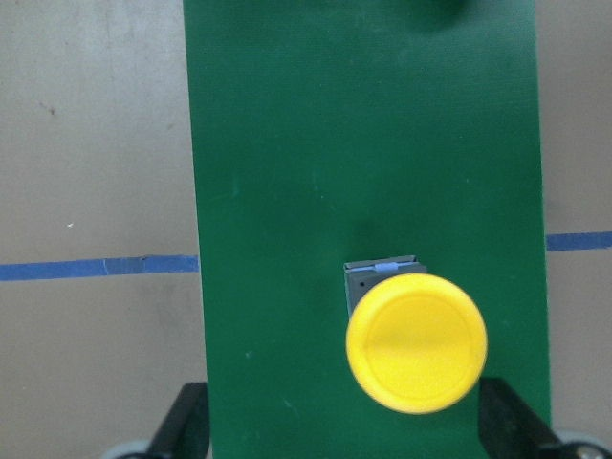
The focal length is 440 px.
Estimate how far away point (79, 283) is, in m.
0.266
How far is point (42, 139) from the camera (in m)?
0.263
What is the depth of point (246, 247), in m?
0.191
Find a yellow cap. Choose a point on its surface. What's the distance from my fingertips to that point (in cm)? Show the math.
Where the fingertips would meet: pixel (340, 389), depth ≈ 16.0 cm
Yellow cap: pixel (415, 334), depth ≈ 13.1 cm
Forward = object depth − fingertip depth = 13.1 − 16.0 = -2.9 cm
Right of the fingertips ≈ 2.0 cm
Down from the fingertips ≈ -2.7 cm
Distance = √(forward² + right² + down²) = √((-2.9)² + 2.0² + (-2.7)²) = 4.4 cm
